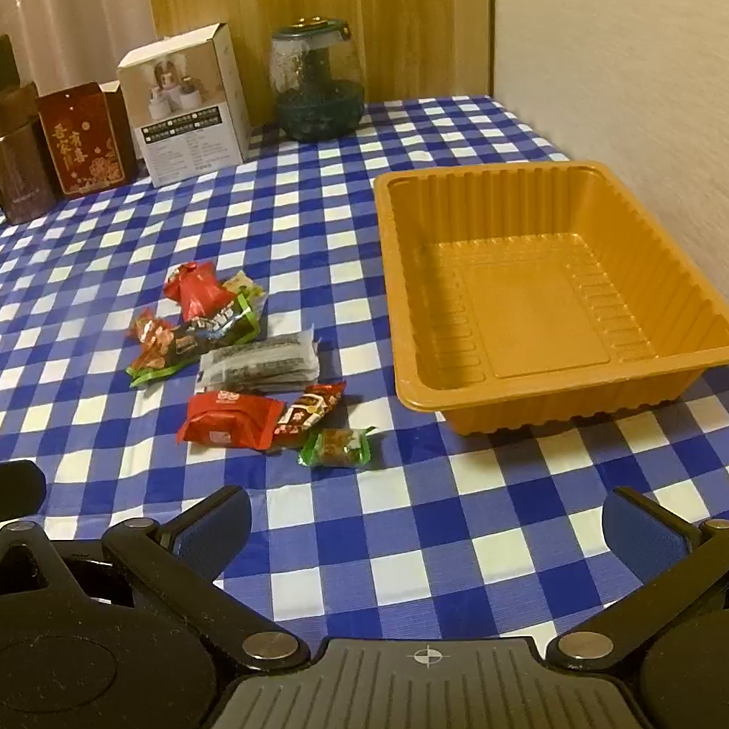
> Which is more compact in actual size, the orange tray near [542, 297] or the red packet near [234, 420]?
the red packet
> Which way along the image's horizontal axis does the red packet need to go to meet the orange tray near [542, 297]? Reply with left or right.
right
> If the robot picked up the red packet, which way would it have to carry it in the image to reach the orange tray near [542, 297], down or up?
up
